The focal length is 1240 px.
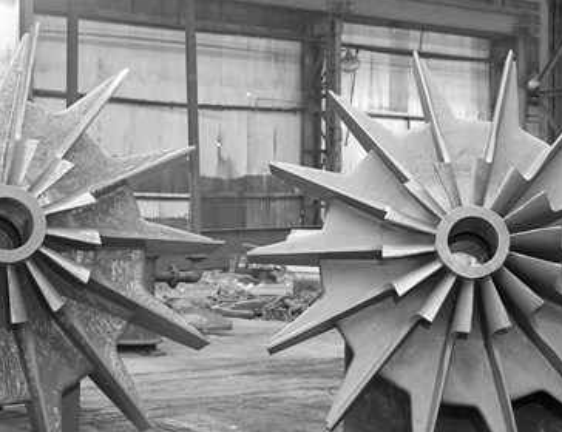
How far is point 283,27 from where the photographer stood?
2502 cm

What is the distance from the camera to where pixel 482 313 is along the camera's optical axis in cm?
593

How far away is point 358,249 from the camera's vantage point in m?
5.98

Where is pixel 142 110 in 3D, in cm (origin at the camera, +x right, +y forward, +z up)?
(-256, 2293, 196)

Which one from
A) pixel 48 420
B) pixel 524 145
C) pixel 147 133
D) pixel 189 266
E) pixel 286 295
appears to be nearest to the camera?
pixel 48 420

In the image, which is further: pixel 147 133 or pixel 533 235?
pixel 147 133

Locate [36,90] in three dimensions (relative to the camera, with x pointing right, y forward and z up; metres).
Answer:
(-4.21, 21.21, 2.16)

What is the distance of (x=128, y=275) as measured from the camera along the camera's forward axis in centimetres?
582

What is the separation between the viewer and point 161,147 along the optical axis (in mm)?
23082

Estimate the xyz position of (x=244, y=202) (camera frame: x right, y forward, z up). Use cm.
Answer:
(-71, 2432, 26)

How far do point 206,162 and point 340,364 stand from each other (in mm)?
13739

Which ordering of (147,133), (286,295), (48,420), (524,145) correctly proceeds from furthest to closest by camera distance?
(147,133) → (286,295) → (524,145) → (48,420)

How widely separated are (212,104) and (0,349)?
18634 mm

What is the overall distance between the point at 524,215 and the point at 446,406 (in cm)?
110

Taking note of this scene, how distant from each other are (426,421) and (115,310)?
5.06 feet

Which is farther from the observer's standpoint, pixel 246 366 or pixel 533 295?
pixel 246 366

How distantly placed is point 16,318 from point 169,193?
58.8 feet

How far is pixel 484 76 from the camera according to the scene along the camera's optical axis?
28.2 metres

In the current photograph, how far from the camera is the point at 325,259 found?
607 centimetres

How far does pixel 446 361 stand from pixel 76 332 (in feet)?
5.66

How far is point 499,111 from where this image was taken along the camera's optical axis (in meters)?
6.33

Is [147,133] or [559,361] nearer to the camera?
[559,361]

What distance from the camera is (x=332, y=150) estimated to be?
24493 millimetres
